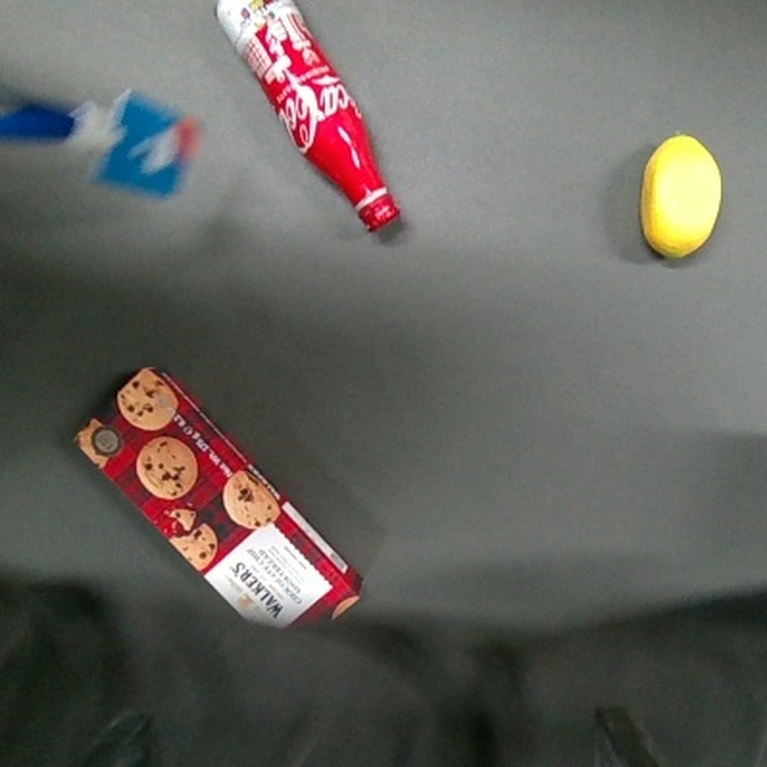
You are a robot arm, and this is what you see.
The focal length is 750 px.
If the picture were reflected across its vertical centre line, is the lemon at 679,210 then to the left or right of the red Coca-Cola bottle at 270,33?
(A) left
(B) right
A
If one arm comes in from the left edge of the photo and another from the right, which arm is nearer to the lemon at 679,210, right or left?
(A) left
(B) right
B
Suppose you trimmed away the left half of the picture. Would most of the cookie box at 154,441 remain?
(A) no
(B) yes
A
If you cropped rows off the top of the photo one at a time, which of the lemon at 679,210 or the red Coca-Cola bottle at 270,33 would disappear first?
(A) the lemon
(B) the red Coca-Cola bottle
B
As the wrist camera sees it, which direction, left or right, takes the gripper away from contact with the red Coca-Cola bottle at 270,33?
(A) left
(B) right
B
